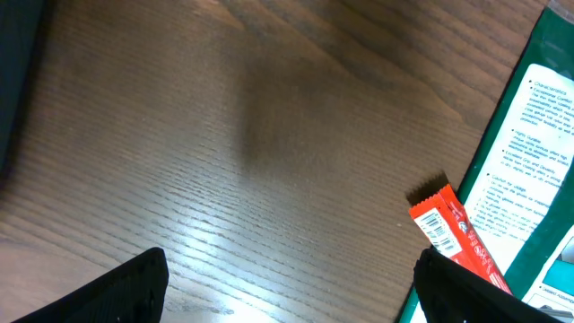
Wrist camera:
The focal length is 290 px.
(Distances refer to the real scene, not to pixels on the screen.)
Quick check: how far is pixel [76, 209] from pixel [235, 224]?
Around 10.6cm, point to point.

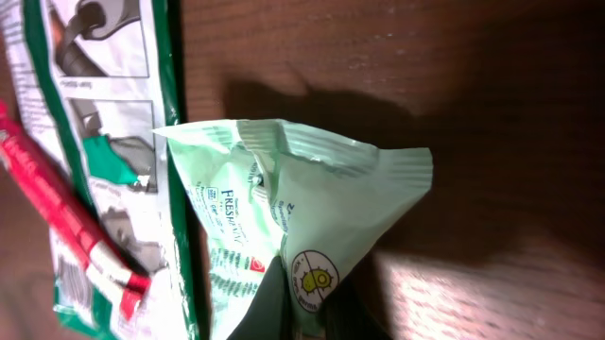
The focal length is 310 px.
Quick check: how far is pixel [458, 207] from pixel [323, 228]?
Around 3.9cm, point to point.

